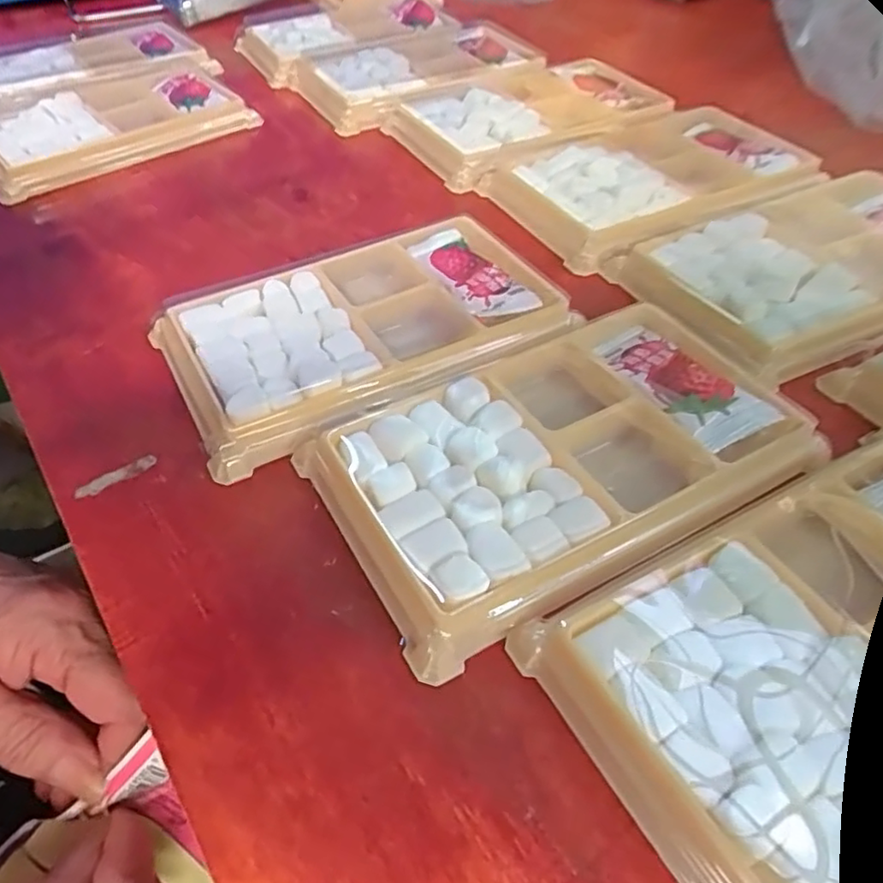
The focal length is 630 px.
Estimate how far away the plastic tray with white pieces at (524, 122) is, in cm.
33.2
